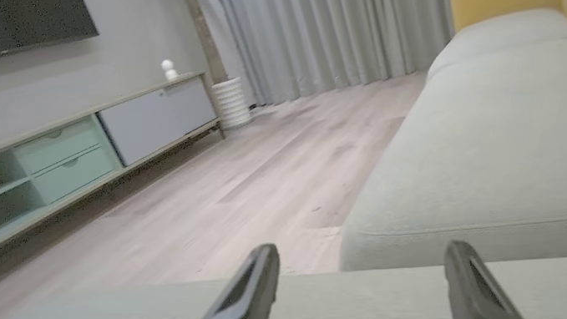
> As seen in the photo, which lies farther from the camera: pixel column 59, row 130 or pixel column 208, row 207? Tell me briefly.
Pixel column 59, row 130 is further away.
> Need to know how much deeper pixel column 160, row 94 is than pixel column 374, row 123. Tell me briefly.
Pixel column 160, row 94 is farther by 0.39 m.
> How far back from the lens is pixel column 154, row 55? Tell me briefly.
It's roughly 3.25 m from the lens.
